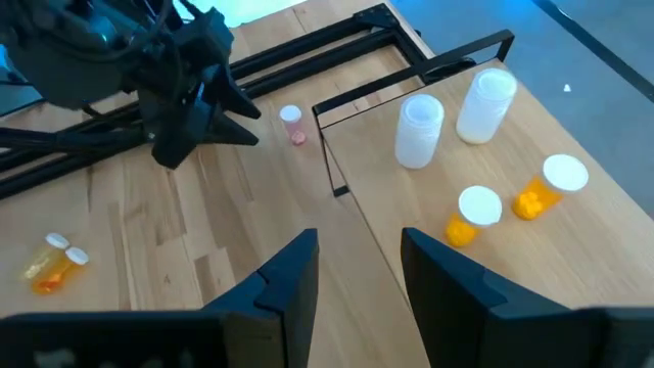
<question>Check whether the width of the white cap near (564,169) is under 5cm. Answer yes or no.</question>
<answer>yes</answer>
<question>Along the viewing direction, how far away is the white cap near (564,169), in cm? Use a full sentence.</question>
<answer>The white cap near (564,169) sits 21.1cm from the camera.</answer>
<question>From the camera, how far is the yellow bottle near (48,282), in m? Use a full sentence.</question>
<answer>The estimated depth of the yellow bottle near (48,282) from the camera is 0.423m.</answer>
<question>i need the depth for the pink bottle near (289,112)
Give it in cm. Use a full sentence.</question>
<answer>The pink bottle near (289,112) lies at roughly 43.9cm from the camera.</answer>
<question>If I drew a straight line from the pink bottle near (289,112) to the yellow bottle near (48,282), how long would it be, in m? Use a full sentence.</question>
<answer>The yellow bottle near (48,282) lies at a distance from the pink bottle near (289,112) of about 0.382m.</answer>
